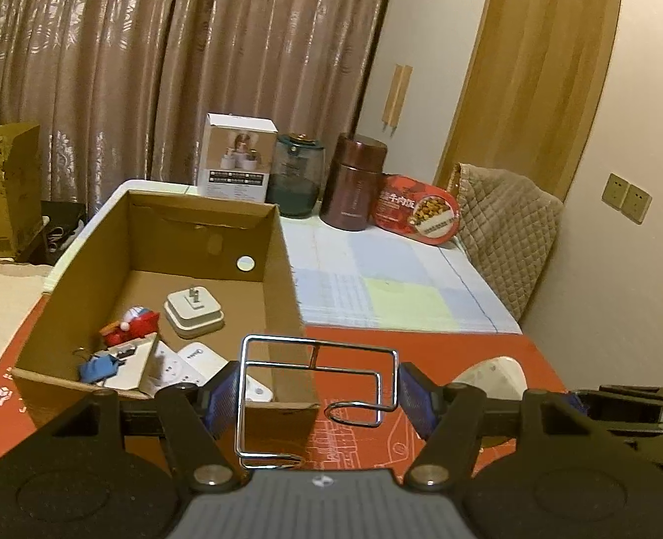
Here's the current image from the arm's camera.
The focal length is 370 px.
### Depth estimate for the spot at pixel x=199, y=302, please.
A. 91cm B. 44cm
B

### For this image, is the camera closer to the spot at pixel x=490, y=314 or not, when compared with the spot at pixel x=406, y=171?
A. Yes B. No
A

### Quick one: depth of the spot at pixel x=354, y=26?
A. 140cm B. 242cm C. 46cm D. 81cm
A

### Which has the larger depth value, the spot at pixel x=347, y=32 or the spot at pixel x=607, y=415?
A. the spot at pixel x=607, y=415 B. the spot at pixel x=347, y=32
B

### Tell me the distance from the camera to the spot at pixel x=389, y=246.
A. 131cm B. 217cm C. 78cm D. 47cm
C

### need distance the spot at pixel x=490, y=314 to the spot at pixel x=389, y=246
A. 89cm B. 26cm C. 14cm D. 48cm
B

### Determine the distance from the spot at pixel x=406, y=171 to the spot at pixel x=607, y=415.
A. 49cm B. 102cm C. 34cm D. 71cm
B

